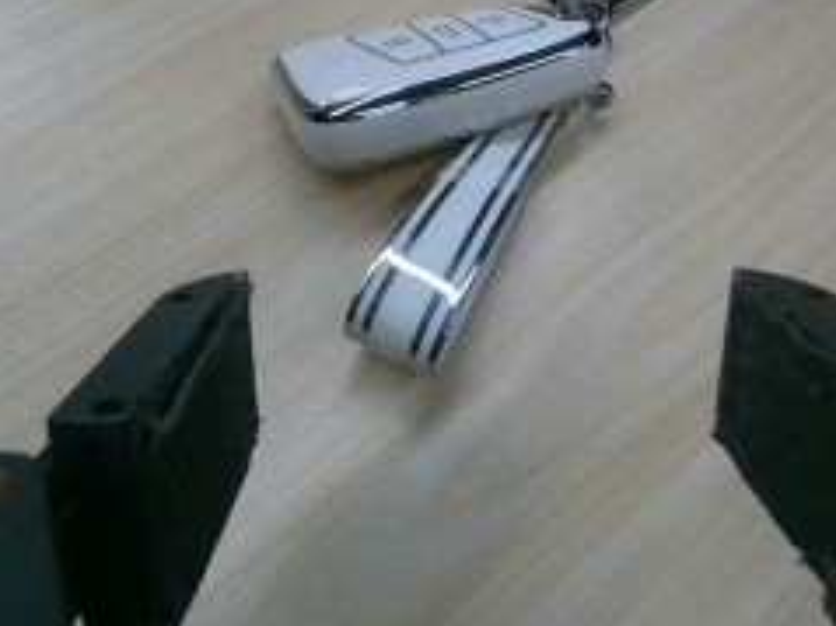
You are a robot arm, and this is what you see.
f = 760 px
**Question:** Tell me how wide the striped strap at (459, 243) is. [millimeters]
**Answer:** Approximately 18 mm

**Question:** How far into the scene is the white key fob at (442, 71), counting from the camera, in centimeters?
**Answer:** Approximately 14.9 cm

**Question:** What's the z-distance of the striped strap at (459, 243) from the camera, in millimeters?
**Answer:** Approximately 136 mm

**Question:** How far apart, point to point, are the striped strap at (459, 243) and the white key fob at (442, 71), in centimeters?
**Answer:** Approximately 3.6 cm

